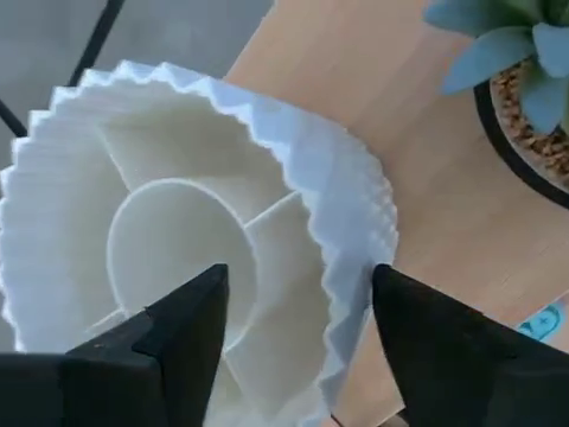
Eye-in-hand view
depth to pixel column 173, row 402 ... 6 cm.
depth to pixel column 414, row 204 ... 21 cm.
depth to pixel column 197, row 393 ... 8 cm.
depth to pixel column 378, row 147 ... 21 cm.
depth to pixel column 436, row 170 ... 20 cm.
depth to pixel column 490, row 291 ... 20 cm.
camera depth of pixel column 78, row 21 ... 130 cm.
